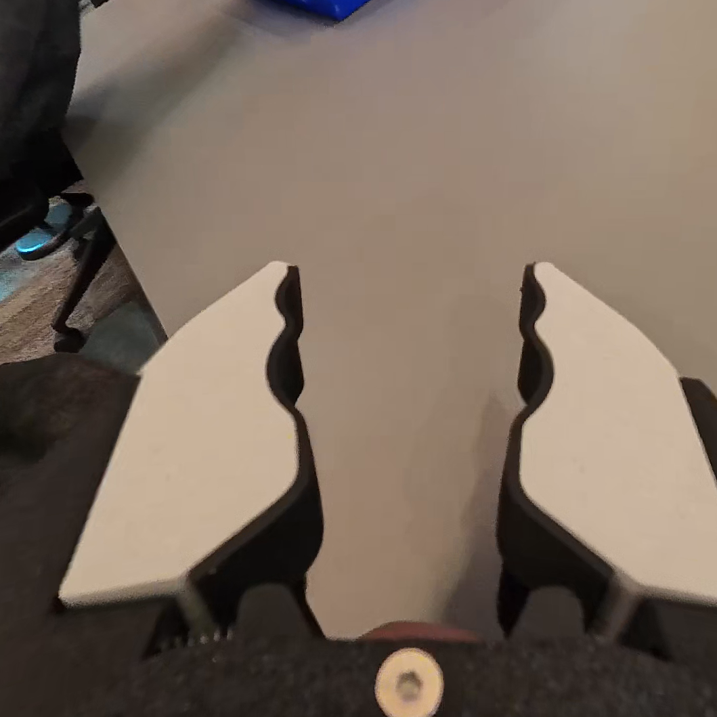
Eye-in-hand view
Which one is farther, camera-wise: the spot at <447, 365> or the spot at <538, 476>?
The spot at <447, 365>.
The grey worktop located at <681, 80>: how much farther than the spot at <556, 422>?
14.4 centimeters.
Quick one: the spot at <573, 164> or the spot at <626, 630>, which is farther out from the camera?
The spot at <573, 164>.
